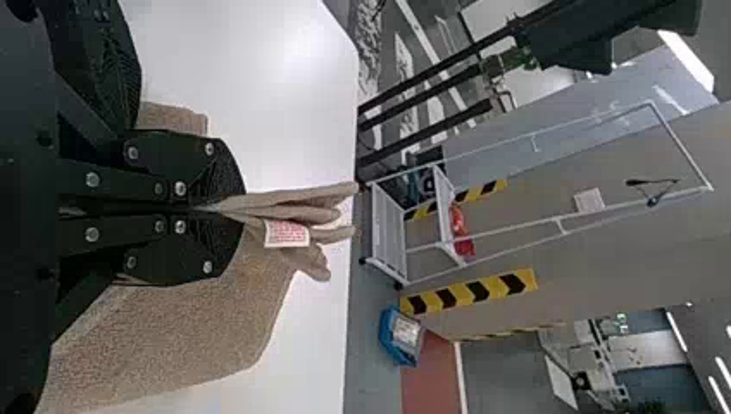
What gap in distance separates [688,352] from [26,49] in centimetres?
1318.0

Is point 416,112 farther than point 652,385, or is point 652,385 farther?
point 652,385

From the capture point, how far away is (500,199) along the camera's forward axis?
2244mm

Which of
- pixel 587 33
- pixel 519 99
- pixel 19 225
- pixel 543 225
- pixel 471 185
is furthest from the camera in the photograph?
pixel 519 99

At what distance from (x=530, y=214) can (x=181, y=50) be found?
2.04m

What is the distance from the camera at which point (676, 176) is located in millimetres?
1753

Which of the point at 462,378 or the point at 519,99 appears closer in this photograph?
the point at 462,378

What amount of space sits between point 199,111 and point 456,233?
1.80 meters

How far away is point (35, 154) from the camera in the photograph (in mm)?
100

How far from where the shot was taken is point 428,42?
5.87 metres

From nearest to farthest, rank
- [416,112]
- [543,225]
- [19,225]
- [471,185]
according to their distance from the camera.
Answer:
1. [19,225]
2. [543,225]
3. [471,185]
4. [416,112]

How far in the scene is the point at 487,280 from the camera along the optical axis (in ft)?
6.70

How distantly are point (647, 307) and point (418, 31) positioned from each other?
464.3cm

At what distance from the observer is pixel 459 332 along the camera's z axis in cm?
251.9

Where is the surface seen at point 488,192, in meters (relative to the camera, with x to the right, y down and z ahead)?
(0.728, -0.081, 2.316)

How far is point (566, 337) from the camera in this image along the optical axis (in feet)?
20.13

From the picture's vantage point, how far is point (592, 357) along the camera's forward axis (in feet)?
23.09

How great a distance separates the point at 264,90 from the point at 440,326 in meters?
2.24

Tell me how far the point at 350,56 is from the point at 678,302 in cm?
244.0

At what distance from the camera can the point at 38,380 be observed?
4.06 inches

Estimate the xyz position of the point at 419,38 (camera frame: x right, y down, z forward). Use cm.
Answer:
(70.4, -241.4, 540.2)

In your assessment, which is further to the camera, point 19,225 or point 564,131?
point 564,131

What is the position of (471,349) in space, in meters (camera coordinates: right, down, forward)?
(0.850, 1.218, 3.160)
